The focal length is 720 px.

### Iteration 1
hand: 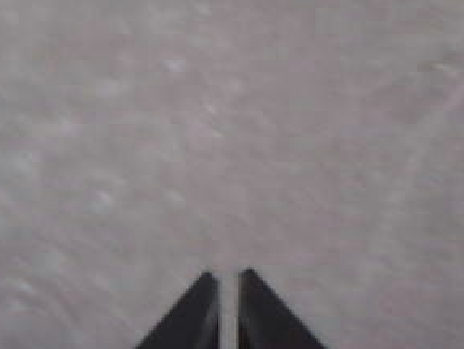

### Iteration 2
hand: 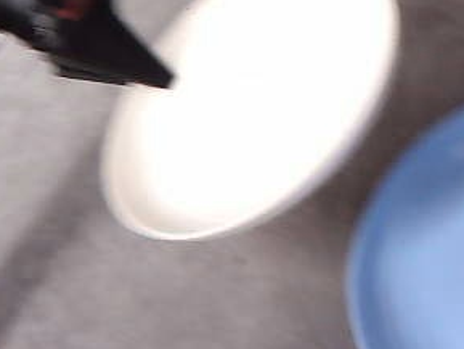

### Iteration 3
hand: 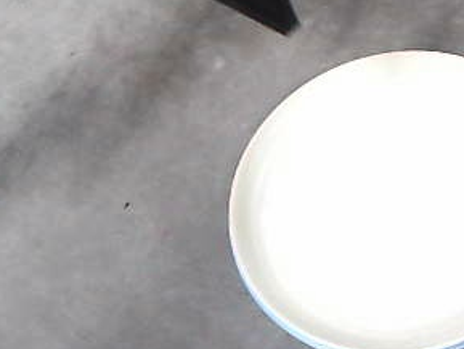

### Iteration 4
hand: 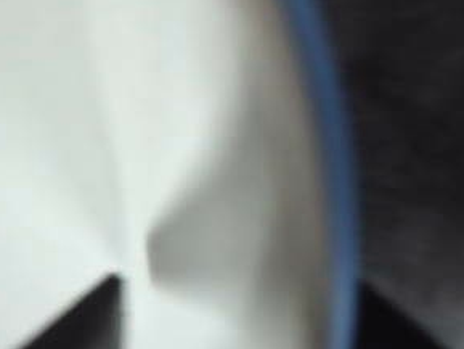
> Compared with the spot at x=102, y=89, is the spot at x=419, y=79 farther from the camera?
No.
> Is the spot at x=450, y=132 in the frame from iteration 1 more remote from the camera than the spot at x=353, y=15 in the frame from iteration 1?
No.
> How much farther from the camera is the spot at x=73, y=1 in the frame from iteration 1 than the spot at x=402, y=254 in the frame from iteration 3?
12.0 cm.
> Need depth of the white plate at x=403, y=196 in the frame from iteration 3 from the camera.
About 45.5 cm.
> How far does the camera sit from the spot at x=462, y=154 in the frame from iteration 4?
About 11.2 cm.
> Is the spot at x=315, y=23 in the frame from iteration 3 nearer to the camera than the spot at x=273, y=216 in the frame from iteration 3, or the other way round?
The spot at x=273, y=216 in the frame from iteration 3.
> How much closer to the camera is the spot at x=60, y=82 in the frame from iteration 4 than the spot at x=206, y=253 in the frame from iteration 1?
17.5 cm.
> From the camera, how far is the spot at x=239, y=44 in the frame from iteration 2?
About 44.6 cm.
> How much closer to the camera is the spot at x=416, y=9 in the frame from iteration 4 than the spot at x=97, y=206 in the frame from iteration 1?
24.2 cm.
